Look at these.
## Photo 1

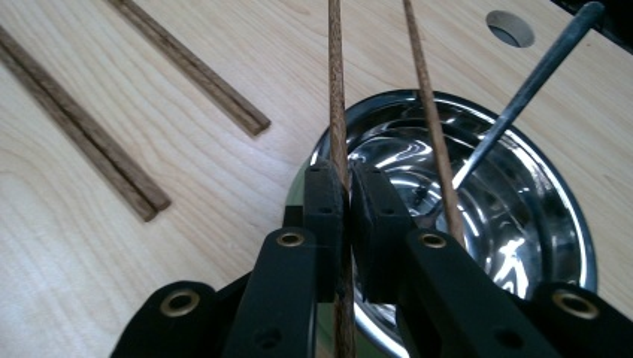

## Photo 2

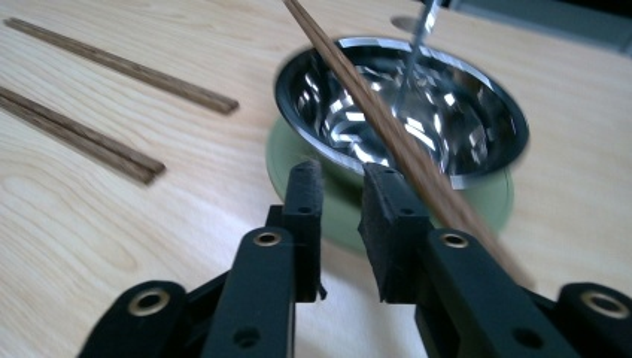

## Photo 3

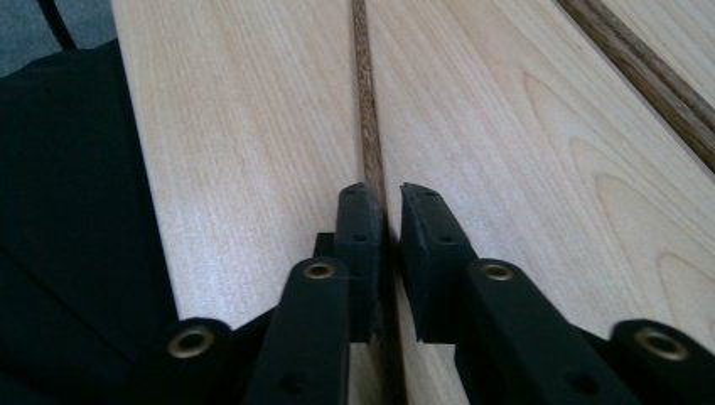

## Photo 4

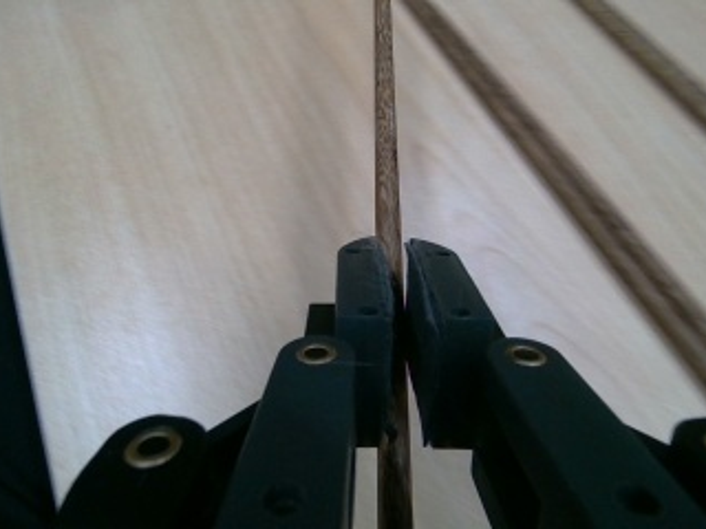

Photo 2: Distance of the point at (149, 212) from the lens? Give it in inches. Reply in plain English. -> 6.8 inches, roughly.
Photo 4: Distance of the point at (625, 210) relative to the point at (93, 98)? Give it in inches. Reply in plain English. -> Close to 7.9 inches.
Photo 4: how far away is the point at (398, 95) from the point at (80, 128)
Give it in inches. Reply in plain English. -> Around 4.7 inches.
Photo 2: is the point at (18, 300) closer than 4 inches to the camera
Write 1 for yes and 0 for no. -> 0
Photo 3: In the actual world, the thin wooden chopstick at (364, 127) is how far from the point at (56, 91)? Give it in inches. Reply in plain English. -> Estimated: 6.4 inches.
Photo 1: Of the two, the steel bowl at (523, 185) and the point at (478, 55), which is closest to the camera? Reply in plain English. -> the steel bowl at (523, 185)
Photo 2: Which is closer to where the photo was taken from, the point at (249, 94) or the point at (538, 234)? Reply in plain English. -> The point at (538, 234), I think.
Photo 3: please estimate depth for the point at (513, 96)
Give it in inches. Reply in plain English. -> 5.3 inches.
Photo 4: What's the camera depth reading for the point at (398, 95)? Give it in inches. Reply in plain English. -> Depth: 7.4 inches.
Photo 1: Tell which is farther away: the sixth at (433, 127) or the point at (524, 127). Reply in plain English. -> Farther: the point at (524, 127)
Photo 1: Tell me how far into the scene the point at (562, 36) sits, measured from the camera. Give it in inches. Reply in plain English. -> Its depth is about 6.4 inches.
